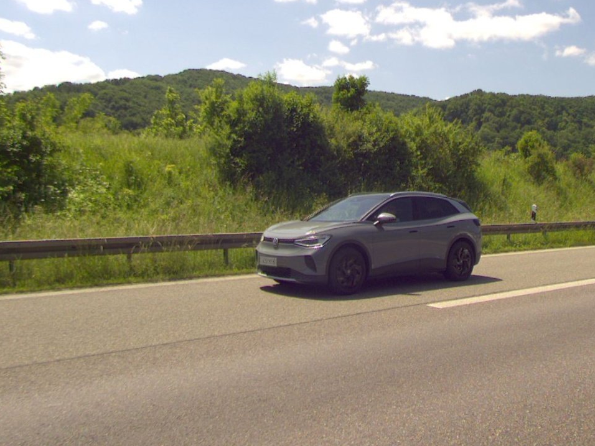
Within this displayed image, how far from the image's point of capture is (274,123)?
2041 centimetres

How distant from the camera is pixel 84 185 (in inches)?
705

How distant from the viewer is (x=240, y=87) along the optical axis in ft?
66.1

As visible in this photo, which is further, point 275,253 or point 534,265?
point 534,265

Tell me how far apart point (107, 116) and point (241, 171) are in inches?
393

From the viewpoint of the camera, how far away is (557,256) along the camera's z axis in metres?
15.6

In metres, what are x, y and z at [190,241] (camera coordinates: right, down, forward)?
(-2.08, 0.34, 12.33)

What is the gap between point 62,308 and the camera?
28.2ft

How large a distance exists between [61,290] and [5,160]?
899cm

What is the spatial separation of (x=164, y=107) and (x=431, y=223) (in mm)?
20451

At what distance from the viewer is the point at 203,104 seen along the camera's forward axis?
21499 millimetres

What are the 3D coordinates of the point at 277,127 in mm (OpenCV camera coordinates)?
(-613, -3031, 20366)

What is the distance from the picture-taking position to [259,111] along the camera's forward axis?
788 inches

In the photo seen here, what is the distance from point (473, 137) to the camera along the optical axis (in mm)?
25346

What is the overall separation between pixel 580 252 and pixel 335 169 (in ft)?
27.3

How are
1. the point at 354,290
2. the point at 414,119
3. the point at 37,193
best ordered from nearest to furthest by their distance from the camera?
the point at 354,290 → the point at 37,193 → the point at 414,119

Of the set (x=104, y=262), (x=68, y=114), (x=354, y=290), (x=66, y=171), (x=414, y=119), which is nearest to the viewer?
(x=354, y=290)

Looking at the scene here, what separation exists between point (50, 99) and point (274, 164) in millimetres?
15411

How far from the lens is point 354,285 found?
9.71m

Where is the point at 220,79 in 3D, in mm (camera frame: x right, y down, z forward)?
(-2653, -4795, 21396)

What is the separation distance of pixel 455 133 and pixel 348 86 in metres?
11.0

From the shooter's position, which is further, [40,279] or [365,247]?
[40,279]

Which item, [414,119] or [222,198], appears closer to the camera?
[222,198]
